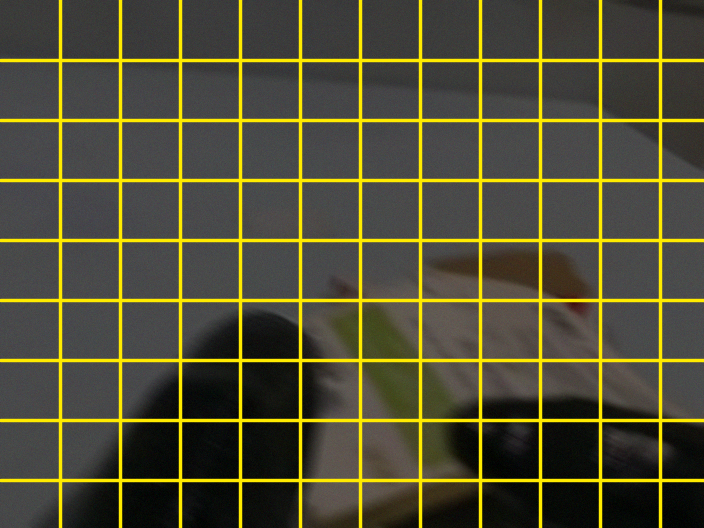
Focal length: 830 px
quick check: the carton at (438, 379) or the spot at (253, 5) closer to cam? the carton at (438, 379)
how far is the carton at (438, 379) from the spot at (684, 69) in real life 29.9 in
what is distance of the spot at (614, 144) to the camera 31.0 in
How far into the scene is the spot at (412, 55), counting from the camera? 34.8 in
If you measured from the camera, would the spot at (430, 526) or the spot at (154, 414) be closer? the spot at (154, 414)
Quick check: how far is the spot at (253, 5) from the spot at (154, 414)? 33.8 in
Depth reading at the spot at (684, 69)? 35.2 in
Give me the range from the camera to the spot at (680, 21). 34.5 in
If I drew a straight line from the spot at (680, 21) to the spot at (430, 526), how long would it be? 31.4 in
